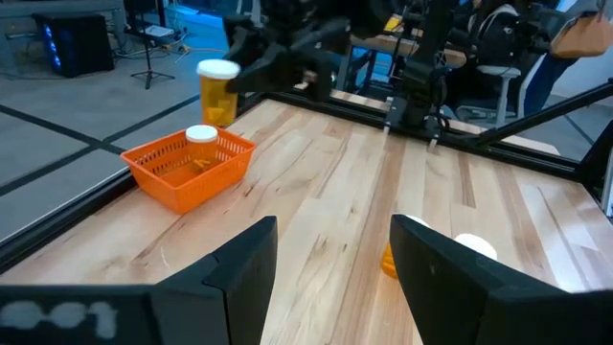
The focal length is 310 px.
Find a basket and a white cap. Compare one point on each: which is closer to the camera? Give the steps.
Basket: at (160, 164), depth: about 45.3 cm
White cap: at (215, 68), depth: about 33.3 cm
Depths: 33.3 < 45.3
Closer: white cap
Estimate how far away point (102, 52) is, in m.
2.772
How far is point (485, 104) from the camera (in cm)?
179.0
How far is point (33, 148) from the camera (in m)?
1.800
